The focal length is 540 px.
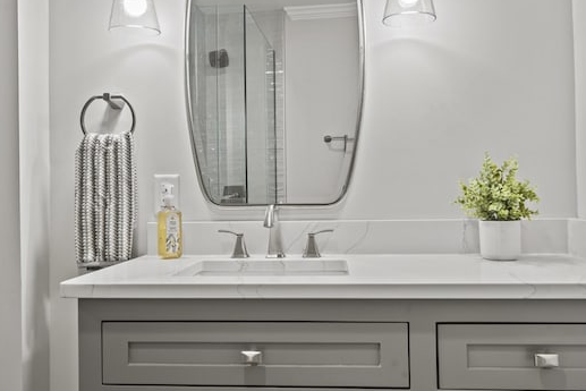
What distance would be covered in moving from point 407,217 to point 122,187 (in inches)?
33.0

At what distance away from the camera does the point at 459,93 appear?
1.57 m

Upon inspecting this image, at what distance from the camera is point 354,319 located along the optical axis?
109 centimetres

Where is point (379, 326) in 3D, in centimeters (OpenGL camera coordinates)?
(17, -27, -109)

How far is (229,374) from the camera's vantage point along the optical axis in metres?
1.11

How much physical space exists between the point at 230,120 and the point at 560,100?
38.2 inches

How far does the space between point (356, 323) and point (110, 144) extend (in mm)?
906

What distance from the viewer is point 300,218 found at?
161 centimetres

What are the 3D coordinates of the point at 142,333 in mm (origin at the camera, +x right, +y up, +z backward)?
(-316, -290, -1139)

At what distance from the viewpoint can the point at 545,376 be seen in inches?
41.4

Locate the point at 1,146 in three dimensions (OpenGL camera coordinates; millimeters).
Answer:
(-826, 139, -1531)

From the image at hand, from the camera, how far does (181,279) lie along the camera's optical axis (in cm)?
116

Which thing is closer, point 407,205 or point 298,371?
point 298,371

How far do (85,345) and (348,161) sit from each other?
2.81 feet

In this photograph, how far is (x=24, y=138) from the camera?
5.09 ft

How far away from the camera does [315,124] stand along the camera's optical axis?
1583mm

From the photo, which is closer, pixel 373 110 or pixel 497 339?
pixel 497 339

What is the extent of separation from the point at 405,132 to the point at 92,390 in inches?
41.8

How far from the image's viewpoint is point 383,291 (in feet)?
3.52

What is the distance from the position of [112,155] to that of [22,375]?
663mm
